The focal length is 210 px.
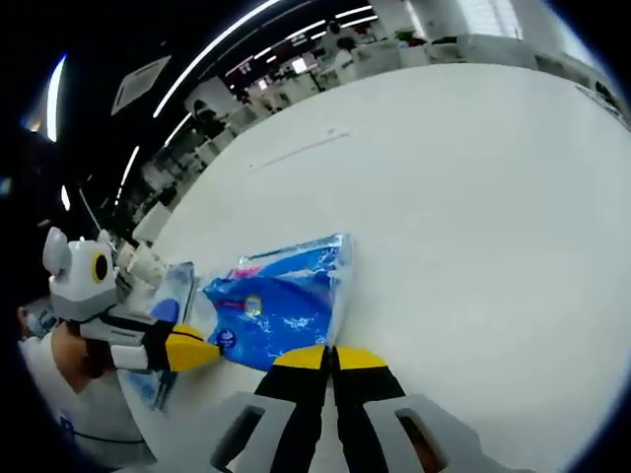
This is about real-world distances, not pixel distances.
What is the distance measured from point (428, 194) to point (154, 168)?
545.4cm

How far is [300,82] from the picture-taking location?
290.1 cm

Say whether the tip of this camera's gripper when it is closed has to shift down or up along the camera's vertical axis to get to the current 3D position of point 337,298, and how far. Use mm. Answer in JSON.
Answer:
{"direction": "up", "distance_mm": 24}

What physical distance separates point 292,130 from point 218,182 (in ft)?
0.816

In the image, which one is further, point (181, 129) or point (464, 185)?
point (181, 129)

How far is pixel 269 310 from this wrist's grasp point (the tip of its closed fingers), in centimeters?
5.6

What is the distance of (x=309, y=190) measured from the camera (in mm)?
250

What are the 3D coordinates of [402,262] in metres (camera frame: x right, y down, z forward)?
(0.055, 0.012, 0.139)

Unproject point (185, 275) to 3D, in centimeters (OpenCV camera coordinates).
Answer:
(-19.4, 4.1, 24.2)

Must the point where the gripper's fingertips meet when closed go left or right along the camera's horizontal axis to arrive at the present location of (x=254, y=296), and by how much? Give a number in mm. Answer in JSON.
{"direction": "left", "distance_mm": 66}

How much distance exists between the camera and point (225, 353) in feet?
0.494

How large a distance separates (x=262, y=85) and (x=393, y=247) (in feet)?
12.690

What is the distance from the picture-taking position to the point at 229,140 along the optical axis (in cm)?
300.1

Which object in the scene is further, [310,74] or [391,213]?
[310,74]

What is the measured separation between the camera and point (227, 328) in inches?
6.12

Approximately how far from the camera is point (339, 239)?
15.6 cm

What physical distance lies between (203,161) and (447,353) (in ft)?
15.747

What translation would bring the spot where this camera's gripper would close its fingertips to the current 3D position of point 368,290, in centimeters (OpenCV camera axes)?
(1.9, -2.5, 1.2)

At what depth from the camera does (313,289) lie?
13.3 cm

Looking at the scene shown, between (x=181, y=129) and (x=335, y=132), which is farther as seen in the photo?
(x=181, y=129)

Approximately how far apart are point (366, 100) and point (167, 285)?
1.855ft

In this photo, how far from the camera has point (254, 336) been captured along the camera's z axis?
0.144 m

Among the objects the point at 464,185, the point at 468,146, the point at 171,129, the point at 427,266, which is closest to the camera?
the point at 427,266

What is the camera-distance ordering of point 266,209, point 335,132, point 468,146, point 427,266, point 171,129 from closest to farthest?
point 427,266 → point 468,146 → point 266,209 → point 335,132 → point 171,129

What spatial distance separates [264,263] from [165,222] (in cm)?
220.3

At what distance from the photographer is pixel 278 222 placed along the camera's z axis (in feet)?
0.787

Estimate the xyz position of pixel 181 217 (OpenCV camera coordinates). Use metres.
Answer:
(-0.439, -0.088, 0.528)
